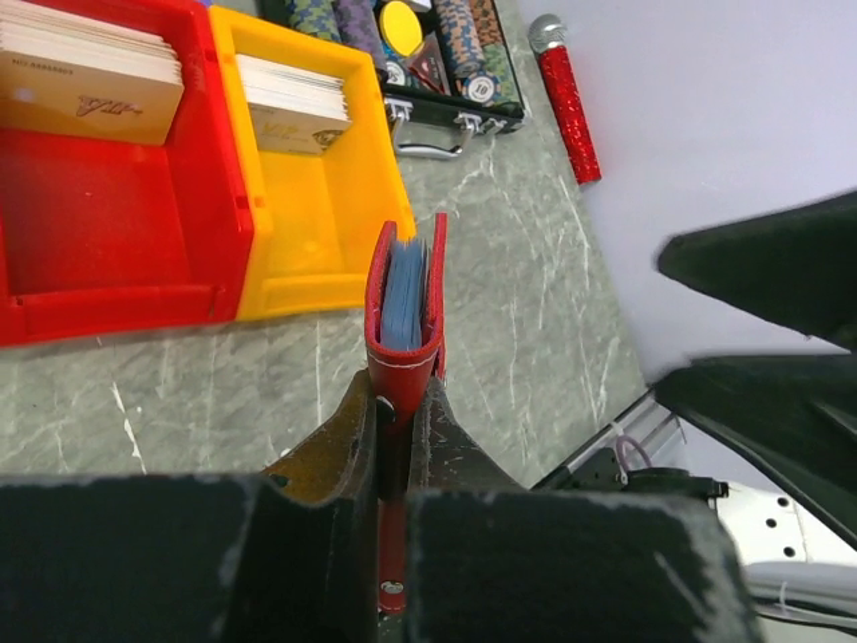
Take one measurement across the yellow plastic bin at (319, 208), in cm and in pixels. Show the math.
Physical span ≈ 18.3 cm
Edge pixels: (304, 35), (329, 308)
Span in pixels = √((329 − 304)² + (308 − 35)²) = 274 px
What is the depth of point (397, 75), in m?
0.49
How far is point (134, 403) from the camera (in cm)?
30.2
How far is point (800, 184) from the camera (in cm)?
56.7
